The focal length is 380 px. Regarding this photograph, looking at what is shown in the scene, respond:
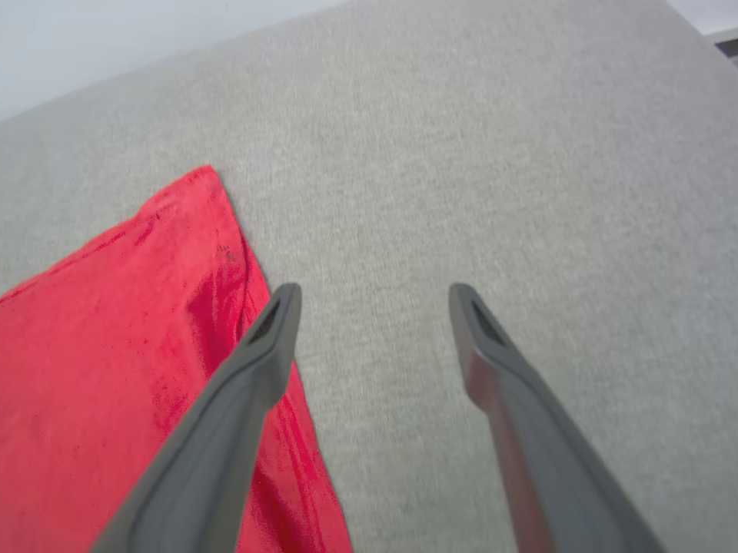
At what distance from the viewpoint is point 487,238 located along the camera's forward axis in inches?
8.07

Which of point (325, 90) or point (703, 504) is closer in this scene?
point (703, 504)

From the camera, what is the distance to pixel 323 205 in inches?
9.17

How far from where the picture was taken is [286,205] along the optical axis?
0.782ft

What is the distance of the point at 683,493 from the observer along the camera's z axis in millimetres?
147

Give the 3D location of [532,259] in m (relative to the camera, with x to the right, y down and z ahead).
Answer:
(0.085, -0.009, 0.196)

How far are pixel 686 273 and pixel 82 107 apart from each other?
50.7 cm

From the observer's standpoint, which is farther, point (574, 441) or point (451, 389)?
point (451, 389)

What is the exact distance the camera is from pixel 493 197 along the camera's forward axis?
21.5 centimetres

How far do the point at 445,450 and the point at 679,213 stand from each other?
172 millimetres

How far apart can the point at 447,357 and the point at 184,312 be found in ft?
0.482

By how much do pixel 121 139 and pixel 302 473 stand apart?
0.308 metres

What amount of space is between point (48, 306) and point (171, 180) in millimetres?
116

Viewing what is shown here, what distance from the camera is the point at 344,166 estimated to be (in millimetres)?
244

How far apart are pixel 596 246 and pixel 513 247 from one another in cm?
4.1

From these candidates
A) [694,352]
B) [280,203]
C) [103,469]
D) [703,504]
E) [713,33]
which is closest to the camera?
[703,504]

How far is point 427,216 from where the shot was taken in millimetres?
217

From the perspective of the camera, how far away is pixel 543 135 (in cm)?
22.8

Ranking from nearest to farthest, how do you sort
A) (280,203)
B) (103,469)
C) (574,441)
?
(574,441), (103,469), (280,203)

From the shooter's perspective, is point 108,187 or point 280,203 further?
point 108,187

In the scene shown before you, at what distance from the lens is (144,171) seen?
283 mm

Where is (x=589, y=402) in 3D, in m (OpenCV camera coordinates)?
(0.099, 0.056, 0.167)

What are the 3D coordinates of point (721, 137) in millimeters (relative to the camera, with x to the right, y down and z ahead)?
(204, -81, 208)
